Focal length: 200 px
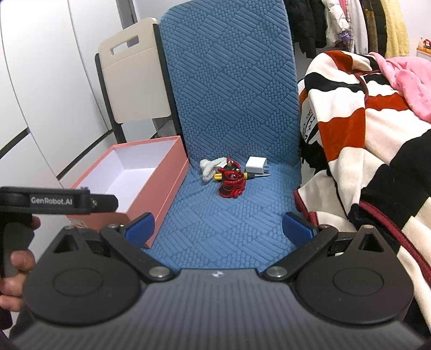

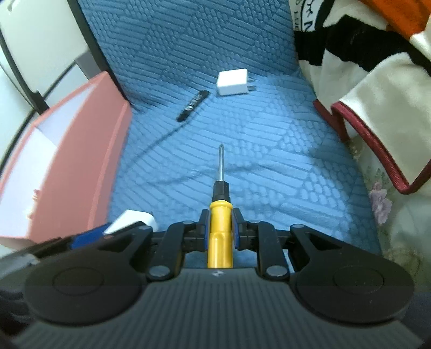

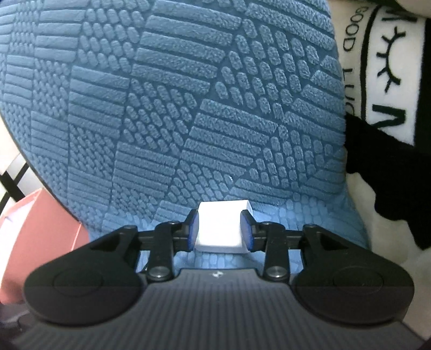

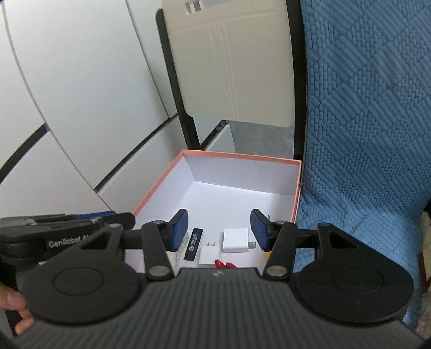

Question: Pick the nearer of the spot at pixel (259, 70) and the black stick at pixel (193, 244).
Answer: the spot at pixel (259, 70)

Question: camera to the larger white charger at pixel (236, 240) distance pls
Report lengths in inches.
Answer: 14.8 inches

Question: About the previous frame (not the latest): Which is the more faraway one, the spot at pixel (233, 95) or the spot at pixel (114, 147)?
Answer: the spot at pixel (114, 147)

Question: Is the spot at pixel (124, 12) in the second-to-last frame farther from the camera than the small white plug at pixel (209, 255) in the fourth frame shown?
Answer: no

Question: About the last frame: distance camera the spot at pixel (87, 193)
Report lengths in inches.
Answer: 17.9 inches

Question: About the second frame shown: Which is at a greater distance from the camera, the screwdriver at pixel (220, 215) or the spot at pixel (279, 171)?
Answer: the spot at pixel (279, 171)

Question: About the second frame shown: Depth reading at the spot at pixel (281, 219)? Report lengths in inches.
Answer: 7.6 inches

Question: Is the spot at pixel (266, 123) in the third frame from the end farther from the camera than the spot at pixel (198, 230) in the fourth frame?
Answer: no

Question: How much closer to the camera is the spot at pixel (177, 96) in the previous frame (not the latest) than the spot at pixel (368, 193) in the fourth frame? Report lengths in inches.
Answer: 8.4 inches

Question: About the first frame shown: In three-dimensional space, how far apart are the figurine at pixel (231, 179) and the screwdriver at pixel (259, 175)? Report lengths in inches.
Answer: 4.3 inches

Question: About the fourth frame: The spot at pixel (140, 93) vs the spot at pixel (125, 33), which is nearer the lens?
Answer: the spot at pixel (125, 33)

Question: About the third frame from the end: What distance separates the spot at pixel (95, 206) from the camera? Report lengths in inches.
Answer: 8.6 inches

